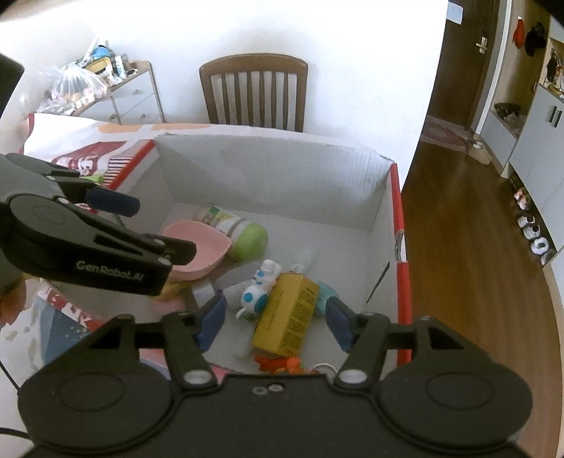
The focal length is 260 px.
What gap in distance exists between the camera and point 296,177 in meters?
0.28

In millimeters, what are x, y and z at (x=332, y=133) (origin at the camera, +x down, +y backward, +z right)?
(-495, -1126, 258)

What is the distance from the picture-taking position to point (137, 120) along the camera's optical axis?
40.59 inches

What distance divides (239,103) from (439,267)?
1.26 metres

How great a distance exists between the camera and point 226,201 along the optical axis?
33.4 cm

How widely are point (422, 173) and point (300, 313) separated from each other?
183.8 cm

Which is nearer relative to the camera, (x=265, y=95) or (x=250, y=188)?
(x=250, y=188)

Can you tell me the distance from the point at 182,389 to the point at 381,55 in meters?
1.14

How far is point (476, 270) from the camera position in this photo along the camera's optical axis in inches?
44.74

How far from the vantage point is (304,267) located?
27.2cm

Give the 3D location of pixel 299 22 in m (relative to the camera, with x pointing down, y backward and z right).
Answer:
(-0.843, -0.752, 0.087)

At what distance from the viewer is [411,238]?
128.8 cm

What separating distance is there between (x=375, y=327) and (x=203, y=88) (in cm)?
117.8

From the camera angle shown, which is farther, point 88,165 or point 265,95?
point 265,95

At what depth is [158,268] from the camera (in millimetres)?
114

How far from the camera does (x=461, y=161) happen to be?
5.825 feet

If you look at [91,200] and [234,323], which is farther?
[234,323]

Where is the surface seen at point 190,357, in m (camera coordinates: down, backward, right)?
(0.032, -0.064, -0.024)

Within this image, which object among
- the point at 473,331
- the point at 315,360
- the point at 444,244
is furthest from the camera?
the point at 444,244

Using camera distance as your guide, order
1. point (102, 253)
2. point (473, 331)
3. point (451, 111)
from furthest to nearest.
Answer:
1. point (451, 111)
2. point (473, 331)
3. point (102, 253)

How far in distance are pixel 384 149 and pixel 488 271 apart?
91.9cm

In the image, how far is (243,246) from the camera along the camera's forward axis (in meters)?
0.26

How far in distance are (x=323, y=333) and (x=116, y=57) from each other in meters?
1.32
